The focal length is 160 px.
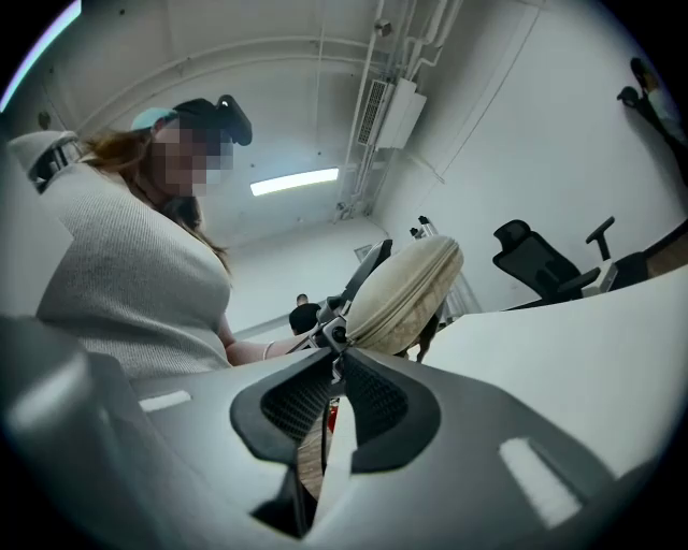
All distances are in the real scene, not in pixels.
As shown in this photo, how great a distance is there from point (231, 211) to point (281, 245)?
3.497ft

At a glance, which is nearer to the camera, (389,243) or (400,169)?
(389,243)

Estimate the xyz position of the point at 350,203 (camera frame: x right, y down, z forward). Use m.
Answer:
(0.201, -1.332, 3.063)

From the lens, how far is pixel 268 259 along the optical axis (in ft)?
9.277

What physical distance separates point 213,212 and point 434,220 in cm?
341.1

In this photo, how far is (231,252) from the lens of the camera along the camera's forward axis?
2765 millimetres

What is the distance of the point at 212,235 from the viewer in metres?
2.409

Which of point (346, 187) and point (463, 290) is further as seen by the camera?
point (346, 187)

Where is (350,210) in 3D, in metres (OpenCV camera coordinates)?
(0.212, -1.271, 3.257)

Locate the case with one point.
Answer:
(402, 291)

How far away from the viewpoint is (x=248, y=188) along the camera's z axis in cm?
212.1

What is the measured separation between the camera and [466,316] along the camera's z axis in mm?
568

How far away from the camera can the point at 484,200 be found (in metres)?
1.406

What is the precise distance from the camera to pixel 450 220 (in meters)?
1.917

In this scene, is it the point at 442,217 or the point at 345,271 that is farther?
the point at 345,271

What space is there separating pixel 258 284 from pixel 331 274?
129.9 cm

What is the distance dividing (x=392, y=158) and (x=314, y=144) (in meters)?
1.311

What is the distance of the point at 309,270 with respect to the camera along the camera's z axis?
9.401ft
